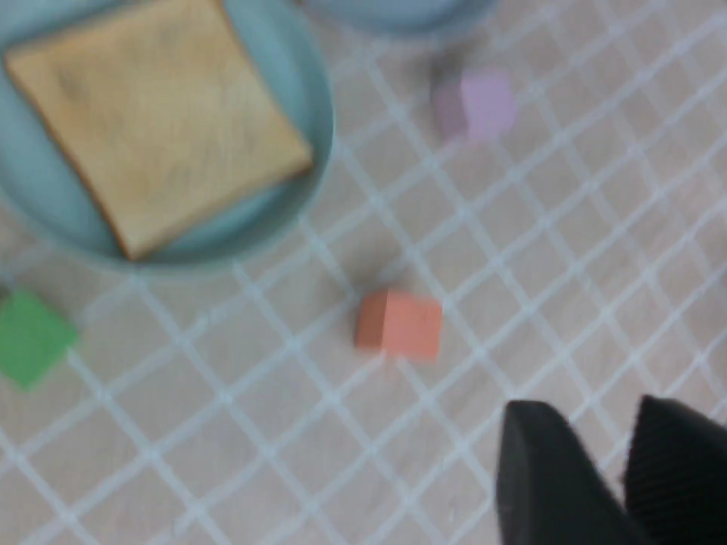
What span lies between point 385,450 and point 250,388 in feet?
0.302

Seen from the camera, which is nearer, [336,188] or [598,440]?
[336,188]

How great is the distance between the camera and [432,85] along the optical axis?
1.469 ft

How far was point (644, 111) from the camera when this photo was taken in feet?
1.718

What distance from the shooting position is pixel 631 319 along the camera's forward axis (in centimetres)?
49.6

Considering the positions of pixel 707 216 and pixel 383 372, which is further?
pixel 707 216

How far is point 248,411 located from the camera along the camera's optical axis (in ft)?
1.227

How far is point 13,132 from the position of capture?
332 millimetres

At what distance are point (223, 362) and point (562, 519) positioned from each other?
0.303m

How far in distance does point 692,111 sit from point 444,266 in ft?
0.844

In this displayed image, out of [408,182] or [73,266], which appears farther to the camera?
[408,182]

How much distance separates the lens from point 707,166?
1.785 feet

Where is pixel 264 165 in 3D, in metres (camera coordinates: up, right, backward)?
(0.059, -0.054, -0.374)

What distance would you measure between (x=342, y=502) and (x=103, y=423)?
142 mm

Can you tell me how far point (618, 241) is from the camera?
499 mm

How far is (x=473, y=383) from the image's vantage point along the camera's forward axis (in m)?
0.438

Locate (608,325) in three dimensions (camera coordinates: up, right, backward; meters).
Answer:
(-0.037, 0.171, -0.487)

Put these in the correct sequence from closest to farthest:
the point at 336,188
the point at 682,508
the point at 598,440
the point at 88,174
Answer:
the point at 682,508 → the point at 88,174 → the point at 336,188 → the point at 598,440

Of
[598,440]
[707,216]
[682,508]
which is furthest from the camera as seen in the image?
[707,216]

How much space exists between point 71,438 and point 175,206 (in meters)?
0.128

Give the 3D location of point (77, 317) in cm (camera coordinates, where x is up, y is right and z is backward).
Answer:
(-2.3, -14.5, -34.1)

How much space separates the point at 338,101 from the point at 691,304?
1.003 feet

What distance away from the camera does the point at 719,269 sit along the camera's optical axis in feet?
1.761
